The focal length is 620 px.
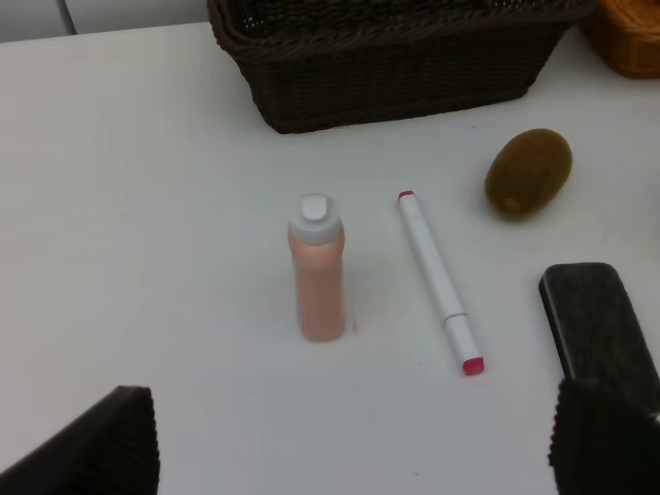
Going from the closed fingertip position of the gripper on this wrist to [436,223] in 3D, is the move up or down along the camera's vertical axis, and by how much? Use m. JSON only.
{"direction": "up", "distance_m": 0.053}

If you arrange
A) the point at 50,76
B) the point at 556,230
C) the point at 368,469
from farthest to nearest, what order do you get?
the point at 50,76 > the point at 556,230 > the point at 368,469

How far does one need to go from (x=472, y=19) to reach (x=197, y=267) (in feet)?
0.912

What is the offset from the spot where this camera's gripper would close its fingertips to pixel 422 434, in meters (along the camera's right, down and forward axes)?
(0.051, 0.085, 0.271)

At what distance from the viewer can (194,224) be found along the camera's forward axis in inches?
19.51

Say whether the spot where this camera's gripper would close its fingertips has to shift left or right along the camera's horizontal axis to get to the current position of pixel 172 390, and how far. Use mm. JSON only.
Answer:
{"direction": "left", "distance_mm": 110}

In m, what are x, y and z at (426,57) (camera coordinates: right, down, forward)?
(0.073, -0.155, 0.502)

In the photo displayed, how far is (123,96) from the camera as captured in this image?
0.584 meters

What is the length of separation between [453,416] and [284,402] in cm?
10.9

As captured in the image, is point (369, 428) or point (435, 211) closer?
point (369, 428)

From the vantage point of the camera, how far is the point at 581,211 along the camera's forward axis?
0.502 metres

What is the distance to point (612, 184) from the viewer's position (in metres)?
0.519

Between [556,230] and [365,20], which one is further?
[365,20]

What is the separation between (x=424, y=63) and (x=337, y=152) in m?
0.102

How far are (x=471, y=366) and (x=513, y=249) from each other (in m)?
0.116

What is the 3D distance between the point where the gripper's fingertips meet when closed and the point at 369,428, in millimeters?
286

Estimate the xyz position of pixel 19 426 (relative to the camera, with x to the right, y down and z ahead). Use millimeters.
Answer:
(-200, 110, 399)

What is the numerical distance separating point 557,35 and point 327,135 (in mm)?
206

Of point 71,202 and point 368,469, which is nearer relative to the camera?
point 368,469

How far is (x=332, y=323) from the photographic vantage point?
0.417m

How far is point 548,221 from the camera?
0.496m

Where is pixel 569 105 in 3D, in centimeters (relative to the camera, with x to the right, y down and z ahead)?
(21.4, -13.3, 57.6)

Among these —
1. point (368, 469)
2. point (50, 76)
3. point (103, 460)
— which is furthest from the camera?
point (50, 76)

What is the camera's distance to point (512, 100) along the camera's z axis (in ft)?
1.900

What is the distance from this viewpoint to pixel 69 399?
1.344 ft

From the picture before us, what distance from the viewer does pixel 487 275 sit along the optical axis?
0.465 metres

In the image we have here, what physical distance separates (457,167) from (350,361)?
20.3 centimetres
